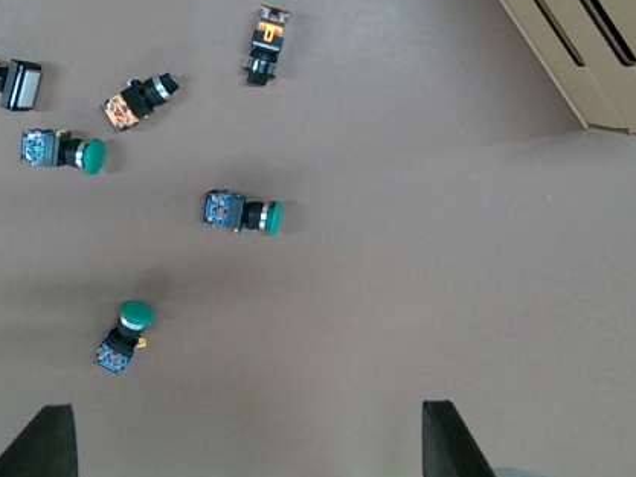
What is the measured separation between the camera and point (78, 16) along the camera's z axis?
1.896 ft

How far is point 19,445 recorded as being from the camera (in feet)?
0.415

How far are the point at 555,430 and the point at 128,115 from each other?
1.966ft

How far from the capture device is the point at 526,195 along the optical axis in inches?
25.23

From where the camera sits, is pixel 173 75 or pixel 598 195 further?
pixel 598 195

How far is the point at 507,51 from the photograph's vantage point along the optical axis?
59.9 cm

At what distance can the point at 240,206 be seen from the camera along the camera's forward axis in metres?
0.611

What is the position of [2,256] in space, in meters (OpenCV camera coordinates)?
(-0.355, 0.021, 0.646)

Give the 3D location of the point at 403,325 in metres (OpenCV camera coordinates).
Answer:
(0.095, 0.097, 0.678)

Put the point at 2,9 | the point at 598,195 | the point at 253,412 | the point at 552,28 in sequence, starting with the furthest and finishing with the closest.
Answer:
1. the point at 253,412
2. the point at 598,195
3. the point at 2,9
4. the point at 552,28

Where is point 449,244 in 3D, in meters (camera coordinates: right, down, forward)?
(0.142, 0.006, 0.654)

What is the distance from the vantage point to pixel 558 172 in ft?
2.083

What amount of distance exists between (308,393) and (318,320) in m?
0.092

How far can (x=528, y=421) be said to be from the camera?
28.09 inches

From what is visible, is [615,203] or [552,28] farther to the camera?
[615,203]

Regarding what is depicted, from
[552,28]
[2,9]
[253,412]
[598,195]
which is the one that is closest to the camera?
[552,28]

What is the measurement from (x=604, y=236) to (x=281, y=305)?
14.21 inches

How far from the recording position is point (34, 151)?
58.6 centimetres

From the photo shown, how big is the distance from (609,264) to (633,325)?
0.079m

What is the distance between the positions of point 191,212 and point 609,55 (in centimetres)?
42.2

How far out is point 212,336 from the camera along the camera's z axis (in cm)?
67.7

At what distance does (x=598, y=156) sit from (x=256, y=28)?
381mm

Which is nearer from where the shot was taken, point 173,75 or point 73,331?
point 173,75
